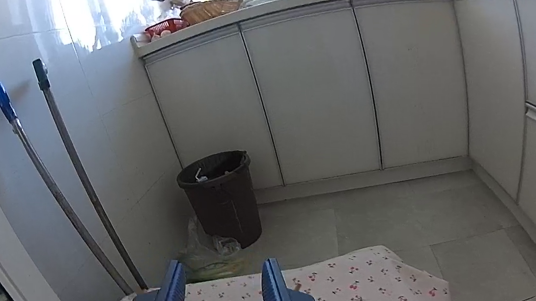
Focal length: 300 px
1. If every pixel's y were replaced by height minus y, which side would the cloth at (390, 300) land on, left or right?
right
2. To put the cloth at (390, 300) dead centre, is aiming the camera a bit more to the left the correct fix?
no
